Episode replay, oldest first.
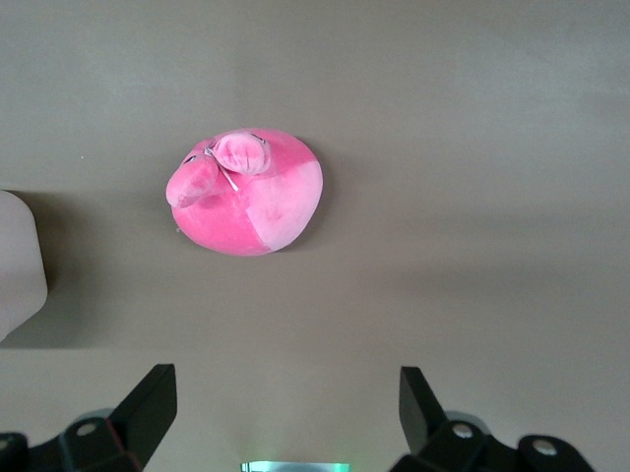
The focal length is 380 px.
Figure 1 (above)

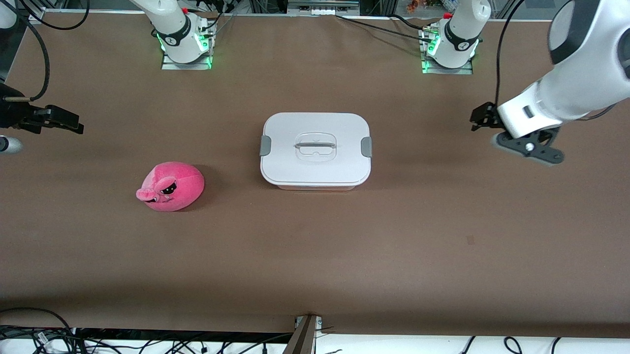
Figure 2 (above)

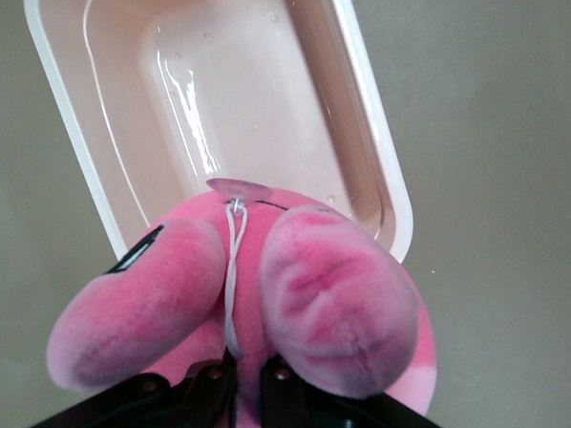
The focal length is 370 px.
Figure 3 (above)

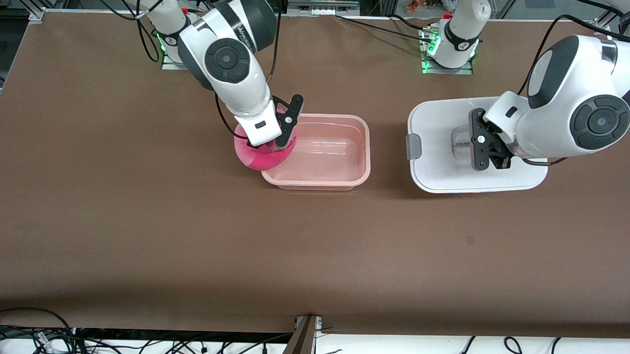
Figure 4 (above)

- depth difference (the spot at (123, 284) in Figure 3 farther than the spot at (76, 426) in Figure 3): 2.1 cm.
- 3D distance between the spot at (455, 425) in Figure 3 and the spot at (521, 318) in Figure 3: 15.4 cm.
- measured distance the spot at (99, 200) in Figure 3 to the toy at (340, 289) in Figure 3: 26.3 cm.
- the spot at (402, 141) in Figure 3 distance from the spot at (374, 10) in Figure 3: 13.7 cm.
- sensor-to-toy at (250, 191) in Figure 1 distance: 40.1 cm.
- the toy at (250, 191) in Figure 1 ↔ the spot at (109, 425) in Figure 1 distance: 30.6 cm.
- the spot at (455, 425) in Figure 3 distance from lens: 44.2 cm.
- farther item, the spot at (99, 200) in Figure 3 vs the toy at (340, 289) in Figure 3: The spot at (99, 200) in Figure 3.
